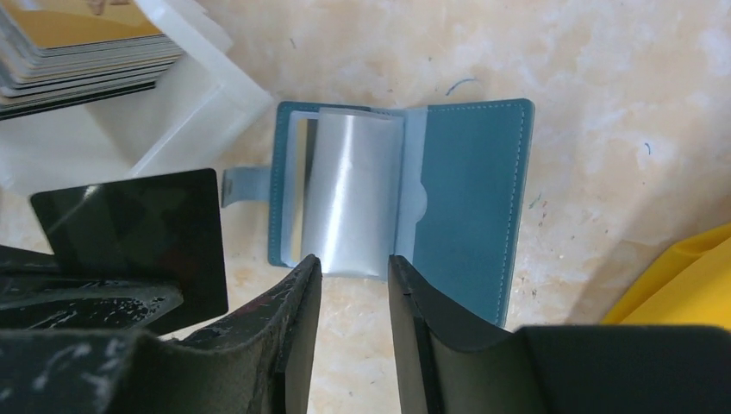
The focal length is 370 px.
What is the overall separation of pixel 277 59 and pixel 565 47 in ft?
0.548

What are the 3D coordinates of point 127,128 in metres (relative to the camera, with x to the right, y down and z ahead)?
(-0.161, -0.055, 0.249)

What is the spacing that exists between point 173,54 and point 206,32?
0.032 meters

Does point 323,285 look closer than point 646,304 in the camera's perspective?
No

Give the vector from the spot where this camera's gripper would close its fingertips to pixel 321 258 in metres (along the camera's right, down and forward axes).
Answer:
(-0.021, 0.008, 0.067)

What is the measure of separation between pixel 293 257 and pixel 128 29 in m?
0.155

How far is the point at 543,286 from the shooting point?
21.8 centimetres

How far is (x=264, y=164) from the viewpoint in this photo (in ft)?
0.780

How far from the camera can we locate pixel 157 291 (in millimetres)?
145

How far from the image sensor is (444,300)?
3.79 inches

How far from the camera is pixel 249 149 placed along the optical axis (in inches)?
9.38

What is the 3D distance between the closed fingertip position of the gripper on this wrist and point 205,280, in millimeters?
67

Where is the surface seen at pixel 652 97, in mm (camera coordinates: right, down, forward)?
(155, -60, 199)

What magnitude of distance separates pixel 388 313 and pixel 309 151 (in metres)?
0.111

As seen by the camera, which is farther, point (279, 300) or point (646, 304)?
point (646, 304)

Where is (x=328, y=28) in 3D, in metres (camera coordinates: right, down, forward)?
(-0.022, -0.109, 0.223)

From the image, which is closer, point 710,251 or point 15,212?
point 710,251

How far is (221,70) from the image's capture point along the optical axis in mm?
183

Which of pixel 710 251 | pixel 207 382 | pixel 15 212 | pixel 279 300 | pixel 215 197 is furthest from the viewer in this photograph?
pixel 15 212

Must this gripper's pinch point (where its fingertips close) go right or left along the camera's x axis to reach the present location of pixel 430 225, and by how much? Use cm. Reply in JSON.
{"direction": "right", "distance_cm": 3.8}

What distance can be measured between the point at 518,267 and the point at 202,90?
0.225 m

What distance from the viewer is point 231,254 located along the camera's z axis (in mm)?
247

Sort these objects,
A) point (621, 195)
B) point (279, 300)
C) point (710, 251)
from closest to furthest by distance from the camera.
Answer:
point (279, 300), point (710, 251), point (621, 195)

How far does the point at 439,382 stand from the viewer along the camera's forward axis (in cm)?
6.0

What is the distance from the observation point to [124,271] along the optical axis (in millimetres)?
140

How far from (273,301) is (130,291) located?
79mm

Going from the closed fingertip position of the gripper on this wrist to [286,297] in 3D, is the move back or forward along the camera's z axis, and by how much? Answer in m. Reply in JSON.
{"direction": "back", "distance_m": 0.052}
